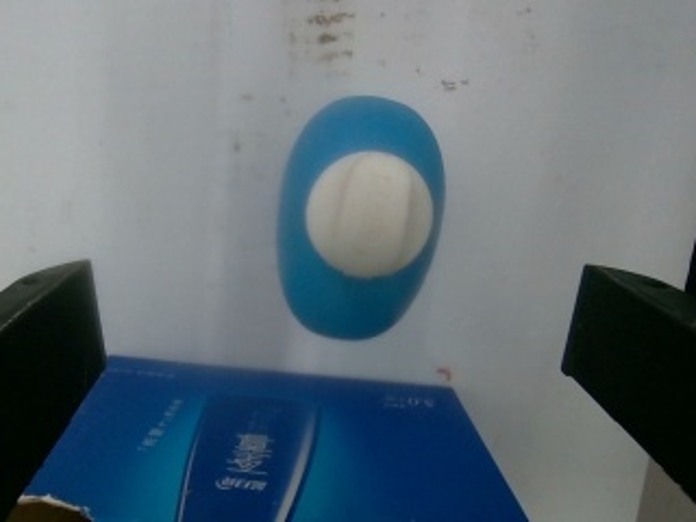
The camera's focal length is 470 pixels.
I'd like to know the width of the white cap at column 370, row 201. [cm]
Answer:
3.2 cm
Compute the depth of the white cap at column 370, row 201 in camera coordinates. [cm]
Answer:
11.2 cm
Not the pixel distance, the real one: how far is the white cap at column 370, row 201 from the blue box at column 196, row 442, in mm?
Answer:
173 mm
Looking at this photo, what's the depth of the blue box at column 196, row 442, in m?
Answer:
0.234 m
